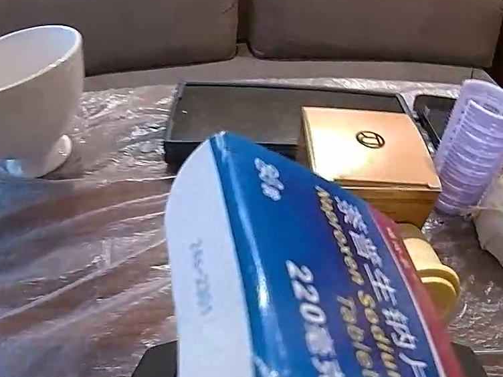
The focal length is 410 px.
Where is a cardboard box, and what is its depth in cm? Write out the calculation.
Position in the image: (371, 152)
Opposite edges: (303, 108), (439, 191)
Apparent size = √((439 − 303)² + (191 − 108)²) = 159 px
True size ≈ 7.5 cm
Depth = focal length × true size ÷ apparent size = 410 × 7.5 ÷ 159 = 19.3 cm
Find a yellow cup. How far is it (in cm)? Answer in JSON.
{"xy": [438, 279], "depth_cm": 15.3}
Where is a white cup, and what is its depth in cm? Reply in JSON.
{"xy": [15, 92], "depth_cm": 15.1}
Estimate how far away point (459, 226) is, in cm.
22.0
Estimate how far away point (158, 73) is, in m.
1.079
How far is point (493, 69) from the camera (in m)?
1.469
